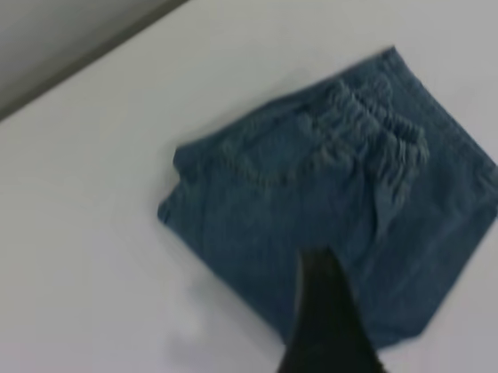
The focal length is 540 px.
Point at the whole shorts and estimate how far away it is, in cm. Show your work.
Position in the image: (352, 164)
Endpoints: (238, 293), (446, 112)
Size in pixels = sqrt((446 - 238)^2 + (293 - 112)^2) = 276 px
Actual size: about 29.0 cm
Depth = focal length * actual size / size in pixels = 540 * 29.0 / 276 = 56.7 cm
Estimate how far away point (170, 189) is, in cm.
56.8
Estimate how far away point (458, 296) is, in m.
0.54
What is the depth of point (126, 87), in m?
0.61
